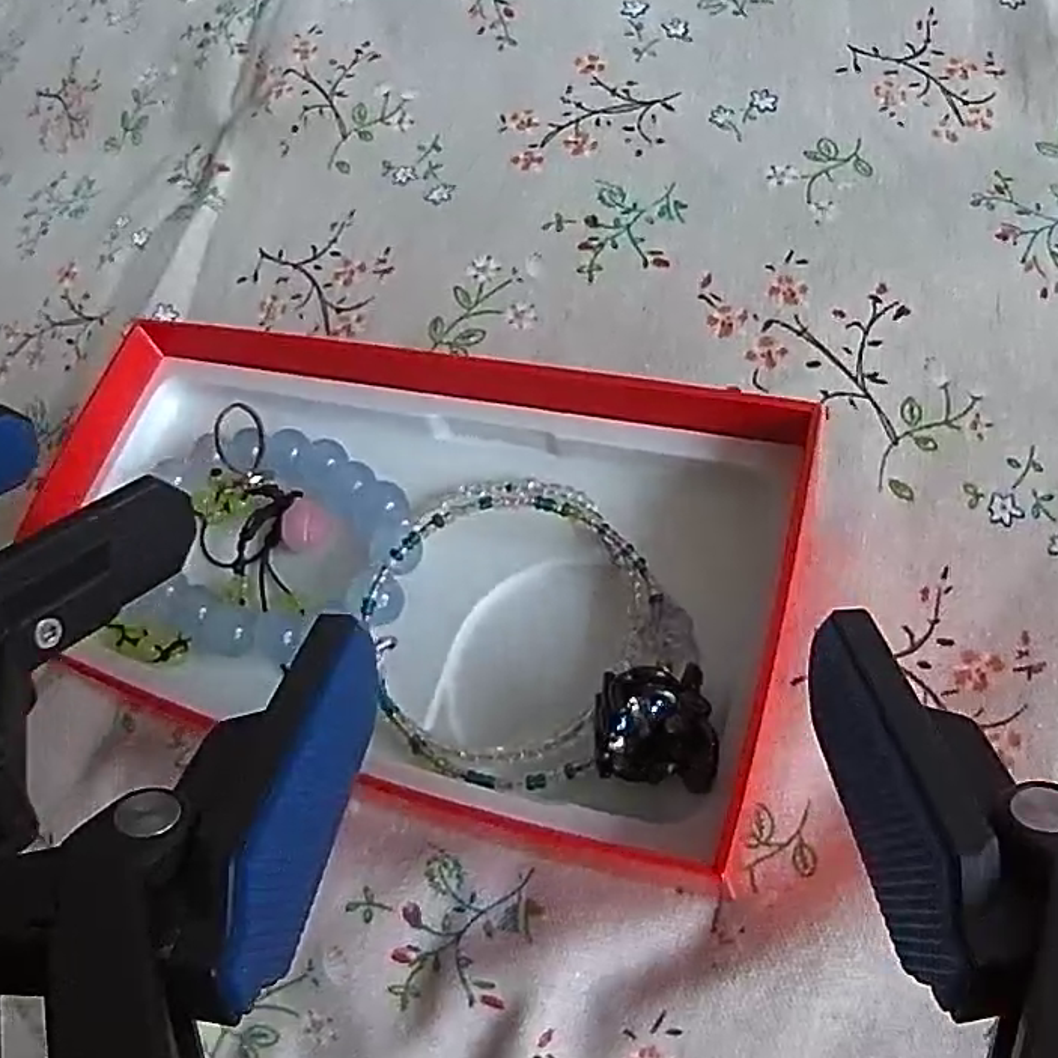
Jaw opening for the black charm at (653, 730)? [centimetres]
2.0cm.
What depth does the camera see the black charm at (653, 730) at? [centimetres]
15.3cm.
